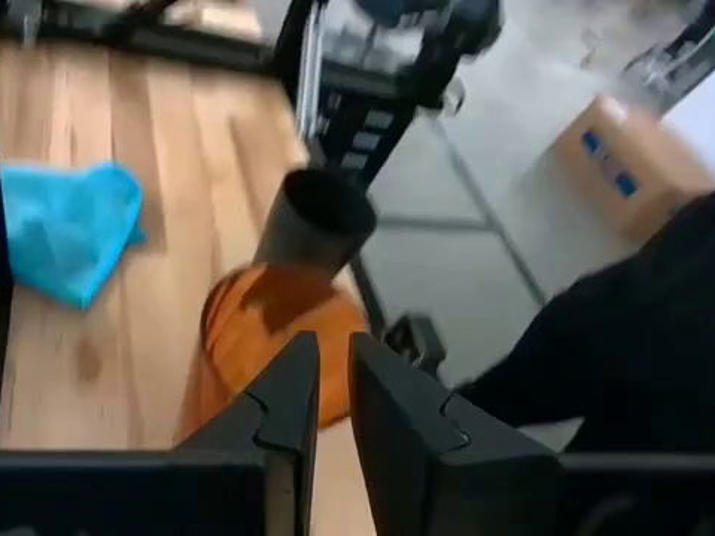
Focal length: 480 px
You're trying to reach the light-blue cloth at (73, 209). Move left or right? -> left
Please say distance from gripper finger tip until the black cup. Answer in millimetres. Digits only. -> 285
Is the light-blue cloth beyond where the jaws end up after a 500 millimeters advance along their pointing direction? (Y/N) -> N
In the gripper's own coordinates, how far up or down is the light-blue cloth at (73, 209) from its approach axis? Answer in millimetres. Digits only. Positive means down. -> 32
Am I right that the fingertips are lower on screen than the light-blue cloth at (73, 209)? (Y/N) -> Y
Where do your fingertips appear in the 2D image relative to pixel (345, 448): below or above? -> above
